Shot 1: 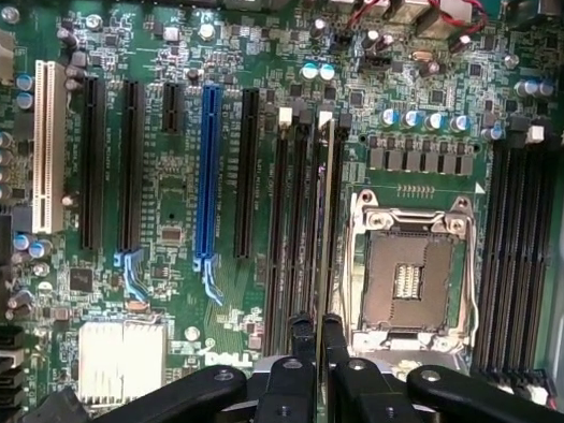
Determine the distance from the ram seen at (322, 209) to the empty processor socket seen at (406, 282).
approximately 6.7 cm
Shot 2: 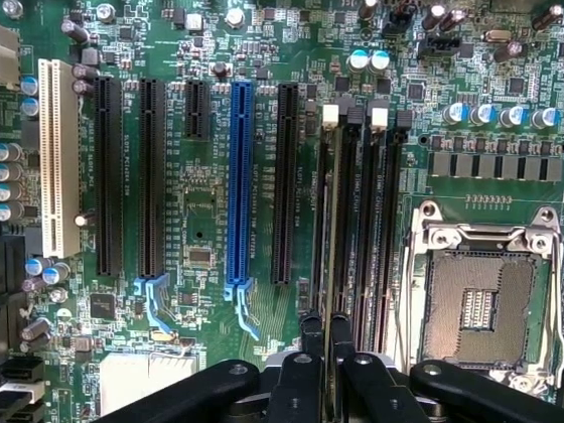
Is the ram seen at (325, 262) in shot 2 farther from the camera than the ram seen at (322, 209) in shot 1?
no
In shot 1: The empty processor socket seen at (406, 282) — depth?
approximately 24.3 cm
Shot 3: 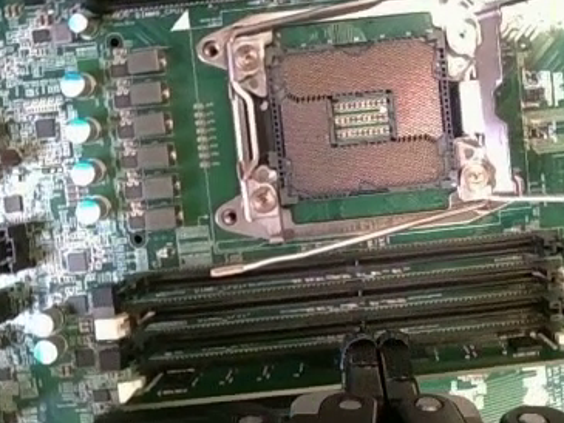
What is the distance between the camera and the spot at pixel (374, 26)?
approximately 19.7 cm
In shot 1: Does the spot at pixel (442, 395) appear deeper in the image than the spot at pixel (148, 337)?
no
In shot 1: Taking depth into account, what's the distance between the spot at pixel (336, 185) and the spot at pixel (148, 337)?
approximately 13.1 cm
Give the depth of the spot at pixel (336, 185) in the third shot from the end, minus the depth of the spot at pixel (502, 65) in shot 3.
5.0 cm
